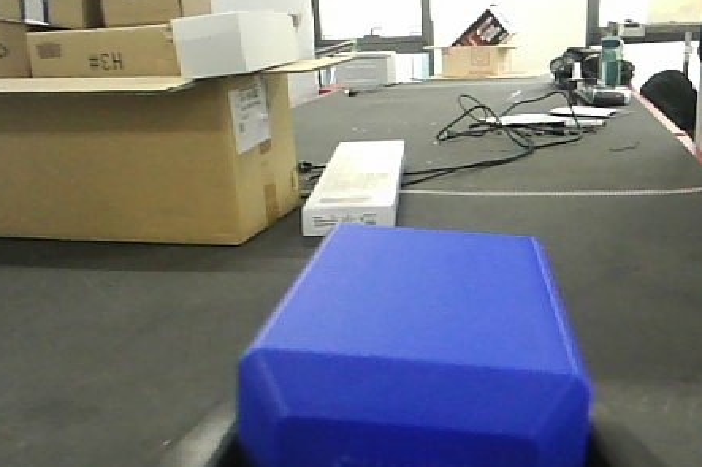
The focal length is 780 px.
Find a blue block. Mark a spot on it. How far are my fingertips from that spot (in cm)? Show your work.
Where the fingertips would meet: pixel (415, 456), depth ≈ 12.0 cm
Blue block: pixel (415, 372), depth ≈ 9.6 cm
Ahead = object depth - fingertip depth = 9.6 - 12.0 = -2.4 cm
Right of the fingertips ≈ 0.0 cm
Down from the fingertips ≈ -1.6 cm
Distance = √(ahead² + right² + down²) = √((-2.4)² + 0.0² + (-1.6)²) = 2.9 cm
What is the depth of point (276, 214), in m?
1.284
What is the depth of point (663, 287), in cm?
92.8
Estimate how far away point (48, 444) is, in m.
0.645
